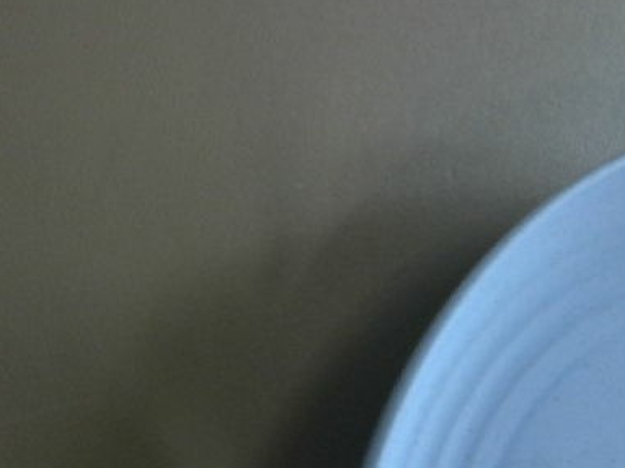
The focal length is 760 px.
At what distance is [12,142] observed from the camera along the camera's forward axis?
0.498 feet

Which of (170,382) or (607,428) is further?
(607,428)

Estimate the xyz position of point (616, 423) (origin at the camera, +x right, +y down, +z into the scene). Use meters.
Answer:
(0.075, 0.047, 0.192)

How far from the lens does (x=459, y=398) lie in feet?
0.557

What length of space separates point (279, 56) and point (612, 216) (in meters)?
0.084

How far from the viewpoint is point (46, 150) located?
0.154m

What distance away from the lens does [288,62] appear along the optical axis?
0.570 feet

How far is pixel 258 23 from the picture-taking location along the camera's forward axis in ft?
0.564

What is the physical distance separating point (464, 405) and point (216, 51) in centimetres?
9.6

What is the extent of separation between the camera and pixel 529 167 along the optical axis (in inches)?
7.65

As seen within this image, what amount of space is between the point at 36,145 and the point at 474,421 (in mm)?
113

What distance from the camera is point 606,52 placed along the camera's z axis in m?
0.205

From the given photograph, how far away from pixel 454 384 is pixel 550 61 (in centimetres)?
8.9

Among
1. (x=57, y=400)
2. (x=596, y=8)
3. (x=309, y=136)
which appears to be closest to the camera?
(x=57, y=400)

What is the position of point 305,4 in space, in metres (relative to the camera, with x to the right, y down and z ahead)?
(-0.002, -0.053, 0.176)

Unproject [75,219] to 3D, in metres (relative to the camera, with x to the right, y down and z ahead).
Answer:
(-0.049, -0.003, 0.155)

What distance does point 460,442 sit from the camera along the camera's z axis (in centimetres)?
17.1

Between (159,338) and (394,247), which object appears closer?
(159,338)

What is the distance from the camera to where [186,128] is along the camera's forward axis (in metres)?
0.165

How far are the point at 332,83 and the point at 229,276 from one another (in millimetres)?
51

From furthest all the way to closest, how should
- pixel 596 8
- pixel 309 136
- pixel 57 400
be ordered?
pixel 596 8, pixel 309 136, pixel 57 400
